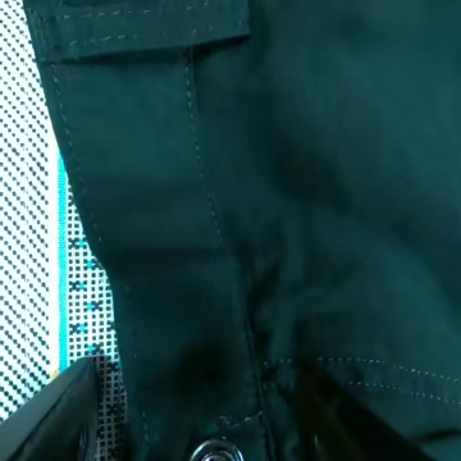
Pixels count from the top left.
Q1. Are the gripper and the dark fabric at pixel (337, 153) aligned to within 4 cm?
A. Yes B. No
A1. B.

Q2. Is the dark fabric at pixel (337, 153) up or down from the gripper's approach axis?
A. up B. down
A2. A.

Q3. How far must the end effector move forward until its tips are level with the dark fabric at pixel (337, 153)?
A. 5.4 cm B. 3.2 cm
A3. A.

